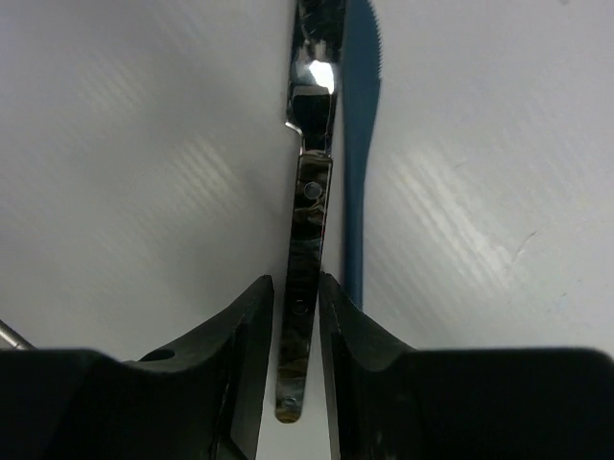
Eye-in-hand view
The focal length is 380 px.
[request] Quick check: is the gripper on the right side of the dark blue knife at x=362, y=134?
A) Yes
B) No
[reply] B
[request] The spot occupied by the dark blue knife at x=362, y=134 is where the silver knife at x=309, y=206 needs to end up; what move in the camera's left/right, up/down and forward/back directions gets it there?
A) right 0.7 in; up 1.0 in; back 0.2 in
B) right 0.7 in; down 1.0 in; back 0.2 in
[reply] A
